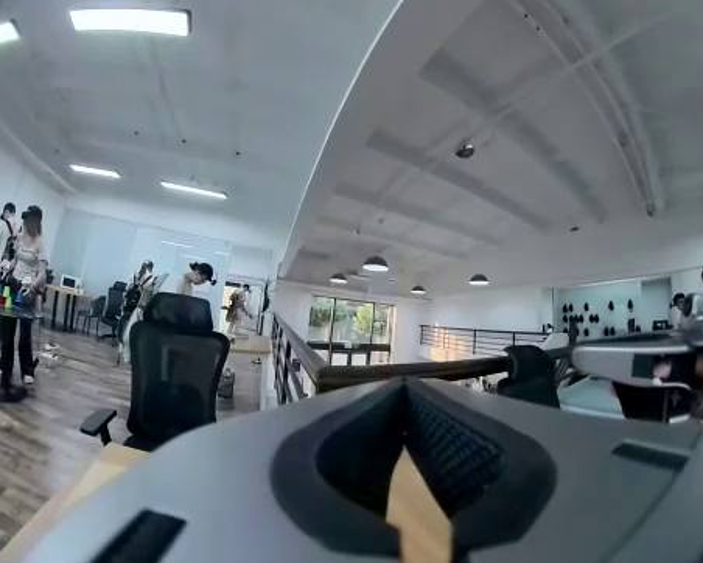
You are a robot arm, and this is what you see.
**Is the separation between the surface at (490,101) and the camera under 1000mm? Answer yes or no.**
No

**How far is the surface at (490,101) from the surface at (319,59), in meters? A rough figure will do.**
1.95m

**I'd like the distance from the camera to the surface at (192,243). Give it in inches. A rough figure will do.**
175in

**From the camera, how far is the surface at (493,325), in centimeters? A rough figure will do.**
612cm

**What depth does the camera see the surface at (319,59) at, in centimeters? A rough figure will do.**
191cm

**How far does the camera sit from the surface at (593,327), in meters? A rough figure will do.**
3.92m

